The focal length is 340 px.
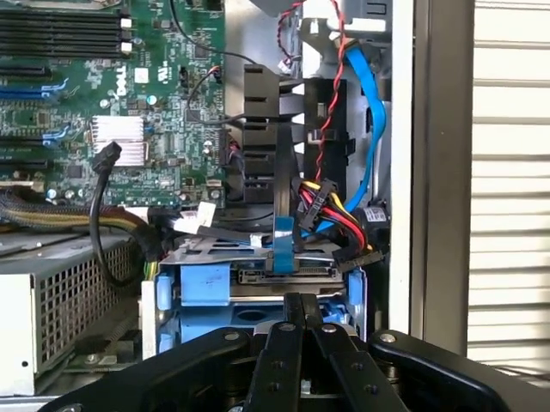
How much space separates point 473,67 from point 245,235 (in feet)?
0.565

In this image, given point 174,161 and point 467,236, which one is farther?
point 174,161

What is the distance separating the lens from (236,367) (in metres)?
0.098

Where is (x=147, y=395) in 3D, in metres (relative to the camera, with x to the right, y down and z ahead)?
(-0.029, 0.043, 0.077)

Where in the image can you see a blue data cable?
[374,112]

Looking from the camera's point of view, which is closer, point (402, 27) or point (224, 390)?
point (224, 390)

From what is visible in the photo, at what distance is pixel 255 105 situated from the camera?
242mm

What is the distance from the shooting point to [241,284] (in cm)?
19.0

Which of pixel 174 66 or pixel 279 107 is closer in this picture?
pixel 279 107

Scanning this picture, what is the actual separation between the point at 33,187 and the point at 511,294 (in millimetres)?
501

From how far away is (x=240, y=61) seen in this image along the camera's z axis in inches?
12.72

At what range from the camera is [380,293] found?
18.9 centimetres

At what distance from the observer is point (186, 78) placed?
1.007ft

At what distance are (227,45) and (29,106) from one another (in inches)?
7.44

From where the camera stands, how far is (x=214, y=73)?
11.81 inches

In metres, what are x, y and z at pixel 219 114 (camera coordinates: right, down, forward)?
(-0.051, -0.089, 0.315)

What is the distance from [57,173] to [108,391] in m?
0.293

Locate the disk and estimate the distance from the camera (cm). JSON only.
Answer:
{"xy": [204, 290], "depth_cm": 18.3}

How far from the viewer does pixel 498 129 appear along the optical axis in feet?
1.178
